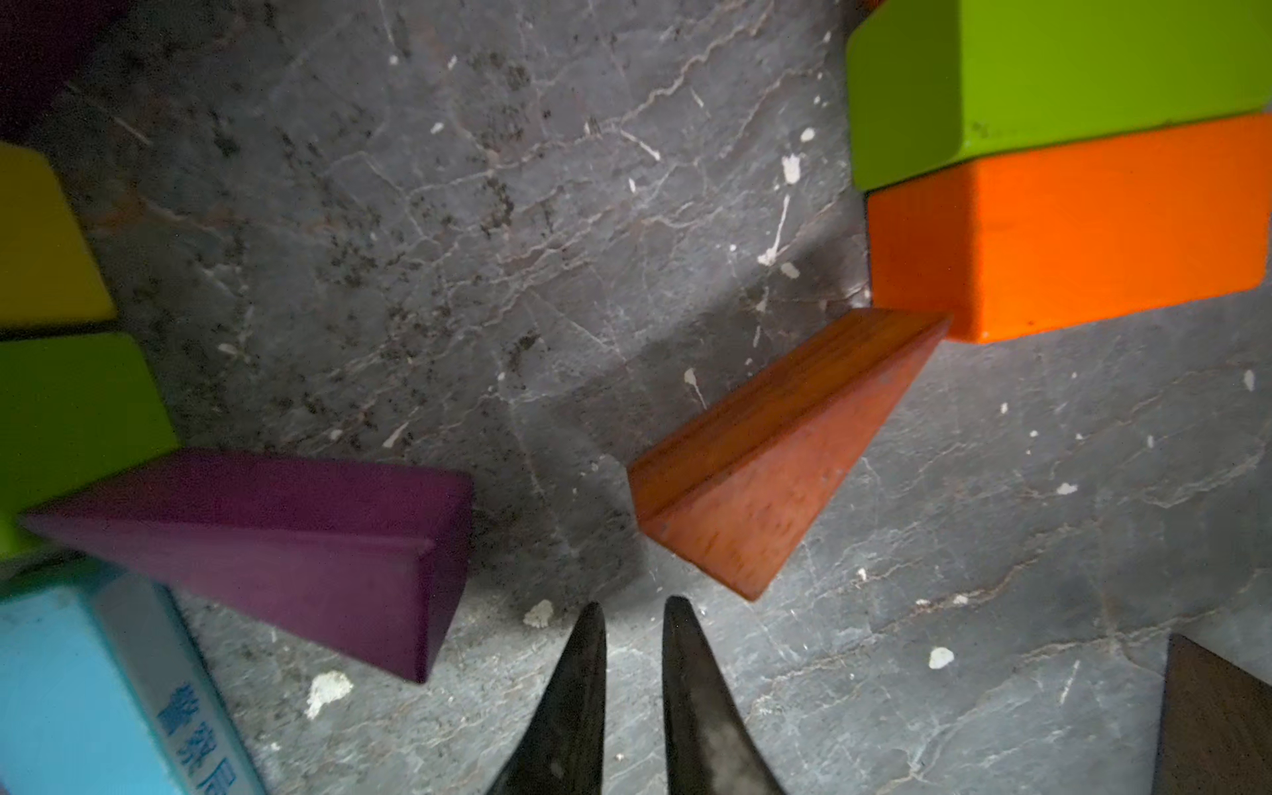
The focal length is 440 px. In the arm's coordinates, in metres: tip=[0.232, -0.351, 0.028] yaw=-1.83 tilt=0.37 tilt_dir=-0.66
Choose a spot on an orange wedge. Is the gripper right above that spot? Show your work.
Orange wedge: pixel (770, 468)
Where the gripper would land: (625, 592)
Gap right in the picture ~ 0.021 m
Gap up in the picture ~ 0.039 m
Picture right, in the arm's axes = (cos(yaw), sin(yaw)) = (cos(-1.83), sin(-1.83)) = (-0.256, -0.967)
Picture up, in the arm's axes = (-sin(yaw), cos(yaw)) = (0.967, -0.256)
Move = gap right * picture right + gap up * picture up = 0.021 * (-0.256, -0.967) + 0.039 * (0.967, -0.256) = (0.032, -0.030) m
Target = tip + move = (0.232, -0.351) + (0.032, -0.030) = (0.264, -0.381) m
Length of the move = sqrt(0.032**2 + (-0.030)**2) = 0.044 m
Lined up (within 0.02 m)? 0.044 >= 0.02, so no
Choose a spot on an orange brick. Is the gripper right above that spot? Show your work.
Orange brick: pixel (1060, 227)
Where the gripper would land: (625, 592)
Gap right in the picture ~ 0.071 m
Gap up in the picture ~ 0.076 m
Picture right, in the arm's axes = (cos(yaw), sin(yaw)) = (cos(-1.83), sin(-1.83)) = (-0.256, -0.967)
Picture up, in the arm's axes = (-sin(yaw), cos(yaw)) = (0.967, -0.256)
Move = gap right * picture right + gap up * picture up = 0.071 * (-0.256, -0.967) + 0.076 * (0.967, -0.256) = (0.055, -0.088) m
Target = tip + move = (0.232, -0.351) + (0.055, -0.088) = (0.287, -0.439) m
Length of the move = sqrt(0.055**2 + (-0.088)**2) = 0.104 m
Lined up (within 0.02 m)? 0.104 >= 0.02, so no
